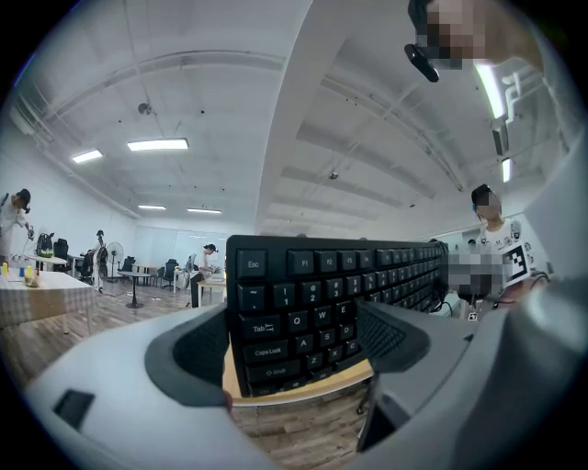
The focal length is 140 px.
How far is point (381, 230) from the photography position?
6.191 meters

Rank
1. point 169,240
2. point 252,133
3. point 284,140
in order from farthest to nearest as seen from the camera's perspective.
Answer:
point 169,240 > point 252,133 > point 284,140

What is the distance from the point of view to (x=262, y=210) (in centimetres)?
245.3

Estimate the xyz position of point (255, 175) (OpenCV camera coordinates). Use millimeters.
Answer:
(-1112, -1755, 3764)

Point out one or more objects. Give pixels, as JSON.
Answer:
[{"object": "keyboard", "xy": [312, 308]}]

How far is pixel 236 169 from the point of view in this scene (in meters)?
3.427

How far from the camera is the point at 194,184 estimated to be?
3.886 metres

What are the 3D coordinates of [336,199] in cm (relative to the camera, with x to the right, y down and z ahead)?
(160.2, -136.5, 498.3)

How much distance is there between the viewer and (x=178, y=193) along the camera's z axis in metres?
4.219

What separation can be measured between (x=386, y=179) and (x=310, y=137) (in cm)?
276.6

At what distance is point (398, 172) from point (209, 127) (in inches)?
179.25

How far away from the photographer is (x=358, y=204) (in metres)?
5.193

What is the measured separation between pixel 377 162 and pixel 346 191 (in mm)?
1460

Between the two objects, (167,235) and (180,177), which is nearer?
(180,177)

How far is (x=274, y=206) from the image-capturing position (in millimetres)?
5529

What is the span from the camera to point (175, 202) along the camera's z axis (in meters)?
4.699

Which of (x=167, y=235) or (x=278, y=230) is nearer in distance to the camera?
(x=167, y=235)

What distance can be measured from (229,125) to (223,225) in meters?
4.162
